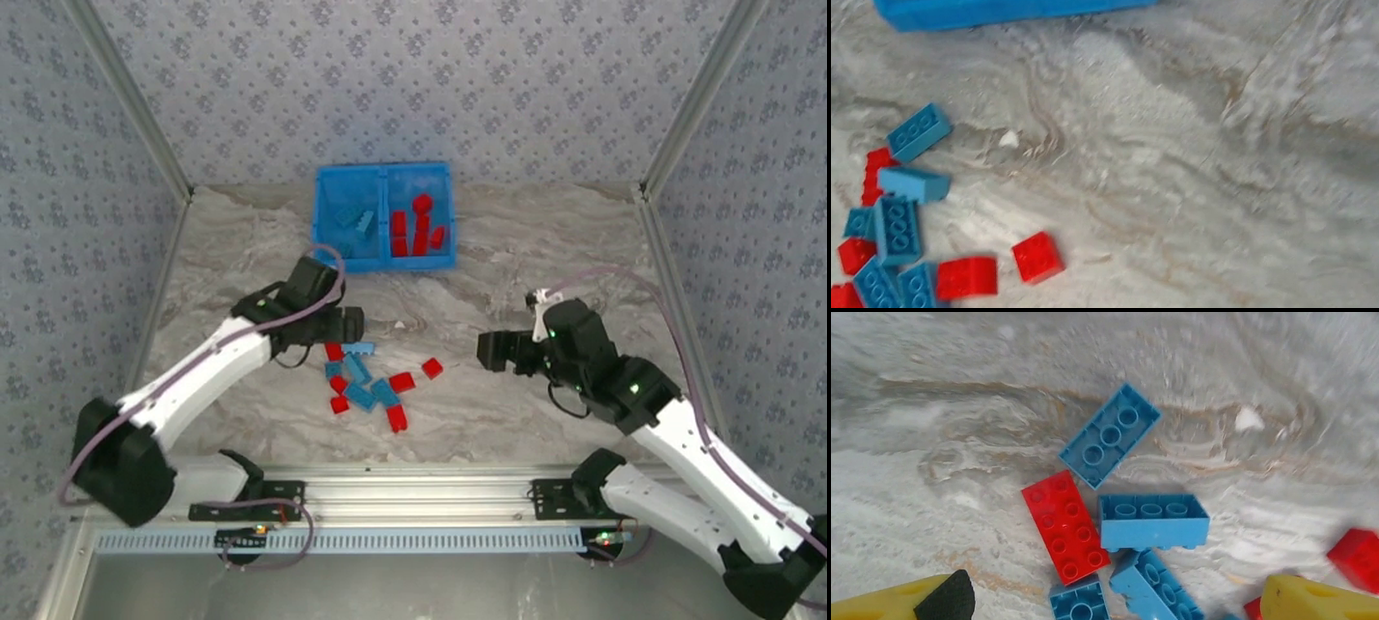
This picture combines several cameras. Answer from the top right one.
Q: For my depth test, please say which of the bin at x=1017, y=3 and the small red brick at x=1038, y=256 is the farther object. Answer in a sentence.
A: The bin is farther.
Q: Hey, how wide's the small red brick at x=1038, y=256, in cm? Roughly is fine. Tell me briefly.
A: About 3 cm, judging by the image.
